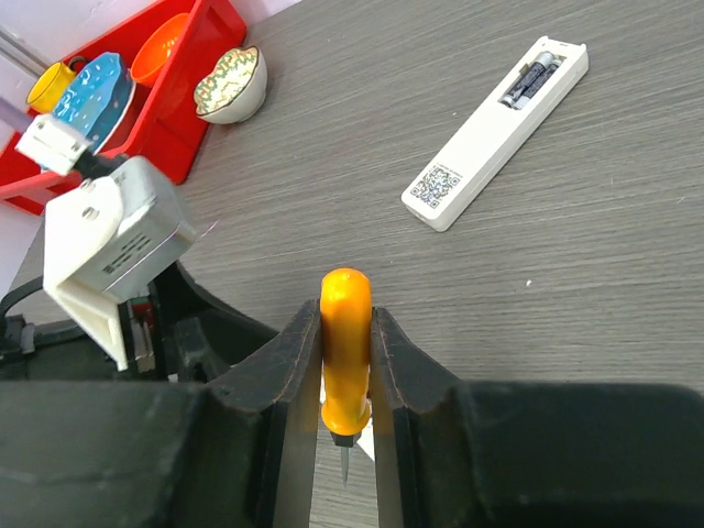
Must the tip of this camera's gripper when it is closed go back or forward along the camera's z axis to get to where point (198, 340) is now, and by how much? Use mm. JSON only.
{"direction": "forward", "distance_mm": 32}

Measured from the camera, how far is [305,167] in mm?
392

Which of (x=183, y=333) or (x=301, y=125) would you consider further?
(x=301, y=125)

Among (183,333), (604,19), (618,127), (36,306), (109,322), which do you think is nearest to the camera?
(109,322)

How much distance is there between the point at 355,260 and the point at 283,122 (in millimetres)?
203

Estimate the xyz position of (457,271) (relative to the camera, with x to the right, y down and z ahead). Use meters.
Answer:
(0.065, 0.005, 0.271)

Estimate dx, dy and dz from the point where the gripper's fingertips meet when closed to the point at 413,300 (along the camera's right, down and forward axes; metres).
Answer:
(0.041, 0.006, 0.128)

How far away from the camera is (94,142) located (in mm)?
557

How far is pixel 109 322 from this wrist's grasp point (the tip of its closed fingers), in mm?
89

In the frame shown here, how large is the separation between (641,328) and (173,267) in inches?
9.31

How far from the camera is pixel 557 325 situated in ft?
0.746

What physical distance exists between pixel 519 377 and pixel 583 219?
0.320ft

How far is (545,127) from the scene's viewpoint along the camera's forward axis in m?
0.282

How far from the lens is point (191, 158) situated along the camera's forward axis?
19.52 inches

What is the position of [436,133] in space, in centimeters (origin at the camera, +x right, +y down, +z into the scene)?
(6.3, -9.9, 32.9)

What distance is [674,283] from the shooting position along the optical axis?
0.208 metres

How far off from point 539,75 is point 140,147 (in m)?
0.367

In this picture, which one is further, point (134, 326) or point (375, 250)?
point (375, 250)

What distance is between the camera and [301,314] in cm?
13.2

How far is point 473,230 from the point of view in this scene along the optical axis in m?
0.277

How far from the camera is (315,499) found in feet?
0.835

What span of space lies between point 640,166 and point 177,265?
0.261 metres

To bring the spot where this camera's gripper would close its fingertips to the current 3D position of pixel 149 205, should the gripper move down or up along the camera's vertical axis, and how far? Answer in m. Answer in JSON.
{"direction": "up", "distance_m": 0.038}

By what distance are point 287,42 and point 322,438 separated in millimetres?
449

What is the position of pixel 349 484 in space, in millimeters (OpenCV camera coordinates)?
(-3, 128, 248)

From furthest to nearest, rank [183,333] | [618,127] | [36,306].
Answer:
[36,306], [618,127], [183,333]
